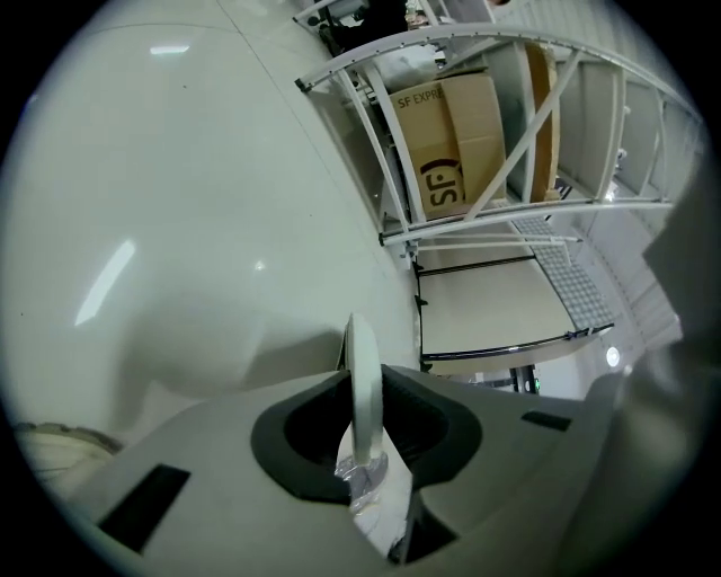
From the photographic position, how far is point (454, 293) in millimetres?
1466

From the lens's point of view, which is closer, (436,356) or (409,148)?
(409,148)

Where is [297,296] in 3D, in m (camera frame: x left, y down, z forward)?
(0.091, 0.018, 0.232)

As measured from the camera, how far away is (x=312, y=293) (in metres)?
0.262

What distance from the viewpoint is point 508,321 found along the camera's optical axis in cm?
107.5

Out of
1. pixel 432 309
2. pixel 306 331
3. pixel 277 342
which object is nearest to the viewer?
pixel 277 342

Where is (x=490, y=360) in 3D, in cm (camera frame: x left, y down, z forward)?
(-101.6, 60.0, 109.3)

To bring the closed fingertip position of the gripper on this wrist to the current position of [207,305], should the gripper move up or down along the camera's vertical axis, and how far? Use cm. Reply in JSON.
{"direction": "up", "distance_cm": 3.4}

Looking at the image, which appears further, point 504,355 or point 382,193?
point 504,355

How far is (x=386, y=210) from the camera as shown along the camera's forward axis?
32.17 inches

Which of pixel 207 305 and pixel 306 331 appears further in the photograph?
pixel 306 331

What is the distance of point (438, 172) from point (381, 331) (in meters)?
0.538

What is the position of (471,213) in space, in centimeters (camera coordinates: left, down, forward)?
(-38.0, -24.7, 50.7)

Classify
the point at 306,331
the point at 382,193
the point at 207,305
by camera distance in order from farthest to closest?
the point at 382,193 → the point at 306,331 → the point at 207,305

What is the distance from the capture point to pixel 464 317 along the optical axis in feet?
4.178

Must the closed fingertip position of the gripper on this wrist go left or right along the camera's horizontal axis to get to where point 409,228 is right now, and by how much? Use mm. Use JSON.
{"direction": "right", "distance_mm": 172}

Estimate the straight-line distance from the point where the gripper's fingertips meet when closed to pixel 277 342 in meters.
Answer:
0.137

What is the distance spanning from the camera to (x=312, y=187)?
29.3 cm

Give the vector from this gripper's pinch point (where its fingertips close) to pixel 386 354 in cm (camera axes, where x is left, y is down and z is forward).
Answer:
(-7.6, 18.5, 44.0)

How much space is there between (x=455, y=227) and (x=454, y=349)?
0.982m

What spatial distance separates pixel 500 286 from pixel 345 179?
1.590 meters

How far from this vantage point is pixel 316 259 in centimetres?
28.2

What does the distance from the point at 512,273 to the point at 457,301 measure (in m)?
0.638

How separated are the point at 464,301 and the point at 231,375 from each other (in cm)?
161.6

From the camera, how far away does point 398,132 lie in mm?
372

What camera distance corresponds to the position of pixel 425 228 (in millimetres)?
598

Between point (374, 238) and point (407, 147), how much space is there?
0.316 m
